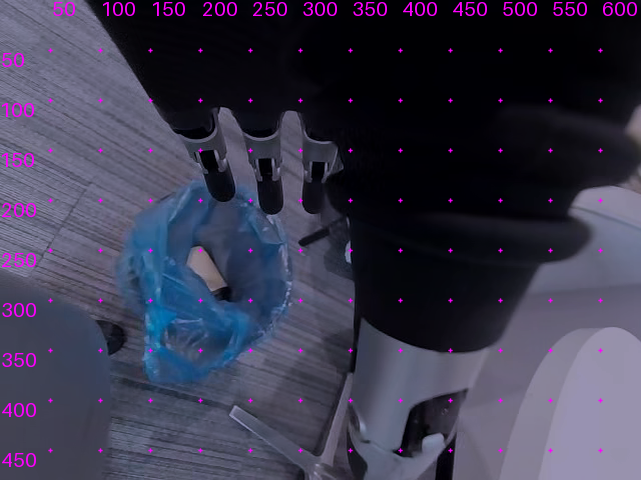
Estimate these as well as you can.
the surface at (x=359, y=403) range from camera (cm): 8.6
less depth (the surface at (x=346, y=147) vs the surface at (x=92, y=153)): surface at (x=346, y=147)
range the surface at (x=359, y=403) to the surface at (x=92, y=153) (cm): 70.2
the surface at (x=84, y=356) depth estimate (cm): 17.3
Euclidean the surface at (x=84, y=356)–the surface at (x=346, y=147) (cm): 19.6
